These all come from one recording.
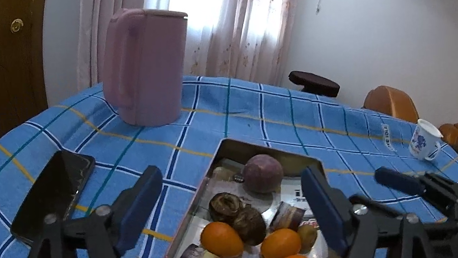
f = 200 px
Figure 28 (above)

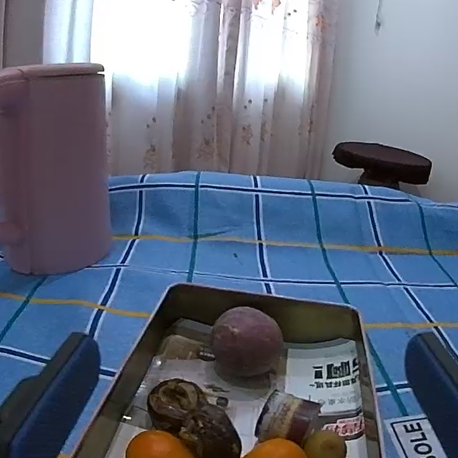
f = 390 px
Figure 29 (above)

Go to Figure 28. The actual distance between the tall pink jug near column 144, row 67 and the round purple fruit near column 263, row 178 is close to 10.2 inches.
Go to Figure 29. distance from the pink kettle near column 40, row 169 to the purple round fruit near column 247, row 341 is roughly 10.1 inches
